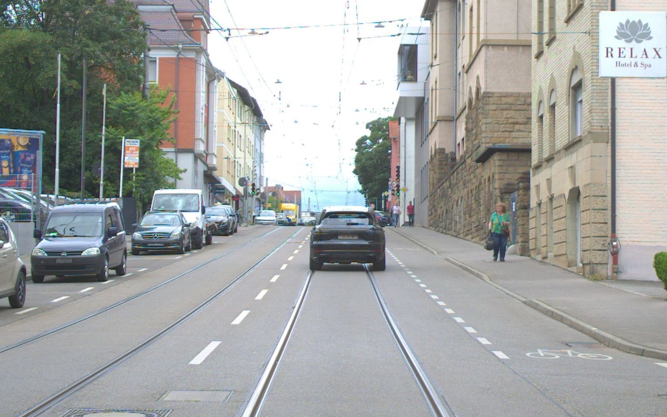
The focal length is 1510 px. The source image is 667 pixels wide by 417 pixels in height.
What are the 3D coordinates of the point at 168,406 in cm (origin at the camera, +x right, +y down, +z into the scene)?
(-131, 156, 1202)

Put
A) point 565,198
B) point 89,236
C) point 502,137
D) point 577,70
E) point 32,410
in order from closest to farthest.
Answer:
1. point 32,410
2. point 89,236
3. point 577,70
4. point 565,198
5. point 502,137

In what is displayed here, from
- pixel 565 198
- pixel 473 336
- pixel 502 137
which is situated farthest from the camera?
pixel 502 137

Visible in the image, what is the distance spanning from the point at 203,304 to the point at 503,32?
3693cm

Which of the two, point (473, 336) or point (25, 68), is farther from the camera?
point (25, 68)

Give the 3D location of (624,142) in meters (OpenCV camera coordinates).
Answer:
(6.69, -1.50, 34.65)

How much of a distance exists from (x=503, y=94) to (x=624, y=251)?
26.5 metres

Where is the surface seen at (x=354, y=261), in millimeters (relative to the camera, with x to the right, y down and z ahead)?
(529, 1341, 38748)

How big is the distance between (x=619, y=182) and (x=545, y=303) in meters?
8.76

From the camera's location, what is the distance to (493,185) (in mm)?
61569

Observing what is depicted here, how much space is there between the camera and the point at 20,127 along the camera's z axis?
67.5 meters

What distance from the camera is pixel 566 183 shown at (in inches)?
1601

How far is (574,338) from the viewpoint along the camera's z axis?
2038 centimetres

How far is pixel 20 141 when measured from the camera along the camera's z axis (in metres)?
68.1

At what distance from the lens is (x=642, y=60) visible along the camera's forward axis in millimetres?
27556

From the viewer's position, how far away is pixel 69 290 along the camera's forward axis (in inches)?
1170

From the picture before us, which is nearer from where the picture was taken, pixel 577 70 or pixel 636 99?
pixel 636 99

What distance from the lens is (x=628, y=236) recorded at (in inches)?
1358

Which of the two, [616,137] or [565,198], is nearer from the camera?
[616,137]

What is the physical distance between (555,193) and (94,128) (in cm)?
3252

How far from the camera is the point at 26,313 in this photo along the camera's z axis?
23.7m

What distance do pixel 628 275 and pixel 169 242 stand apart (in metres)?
20.5

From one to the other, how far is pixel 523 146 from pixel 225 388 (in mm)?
42414
